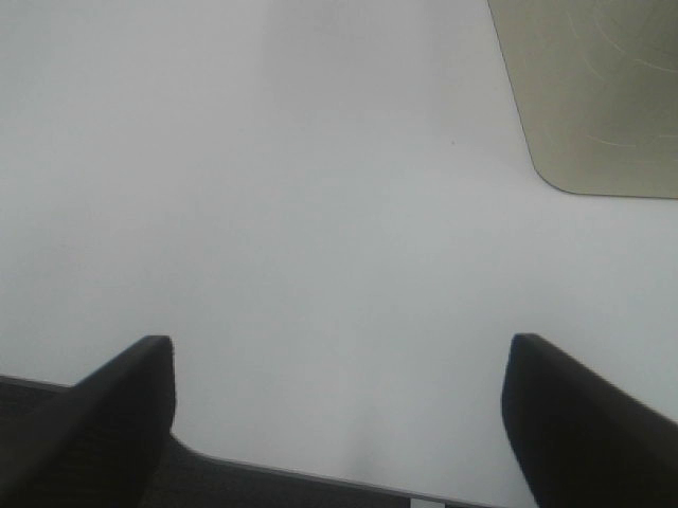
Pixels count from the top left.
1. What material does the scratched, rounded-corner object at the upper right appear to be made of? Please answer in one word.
Metal
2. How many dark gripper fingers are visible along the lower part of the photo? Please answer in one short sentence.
There are two dark gripper fingers visible.
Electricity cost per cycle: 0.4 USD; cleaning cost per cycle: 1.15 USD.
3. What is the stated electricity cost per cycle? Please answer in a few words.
0.4 USD per cycle
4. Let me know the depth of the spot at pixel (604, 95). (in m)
0.34 m.
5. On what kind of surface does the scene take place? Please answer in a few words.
A plain white tabletop
